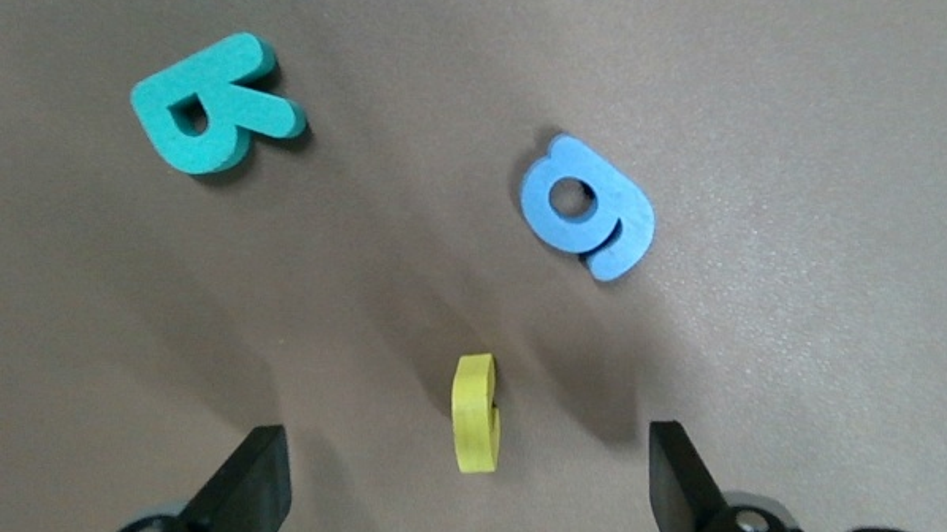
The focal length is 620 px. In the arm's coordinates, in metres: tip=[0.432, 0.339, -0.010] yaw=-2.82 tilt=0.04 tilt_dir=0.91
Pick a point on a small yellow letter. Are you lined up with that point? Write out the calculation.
Small yellow letter: at (477, 414)
Going straight down, the gripper lands at: (469, 431)
Offset right in the image ~ 0.004 m
Offset up in the image ~ 0.019 m
Image right, in the arm's axes = (cos(yaw), sin(yaw)) = (cos(-2.82), sin(-2.82)) = (-0.949, -0.316)
Image up, in the arm's axes = (-sin(yaw), cos(yaw)) = (0.316, -0.949)
Move = offset right * image right + offset up * image up = 0.004 * (-0.949, -0.316) + 0.019 * (0.316, -0.949) = (0.002, -0.019) m
Goal = tip + move = (0.432, 0.339) + (0.002, -0.019) = (0.434, 0.320) m
Length of the move = sqrt(0.002**2 + (-0.019)**2) = 0.019 m
Lined up (within 0.02 m)? 0.019 < 0.02, so yes
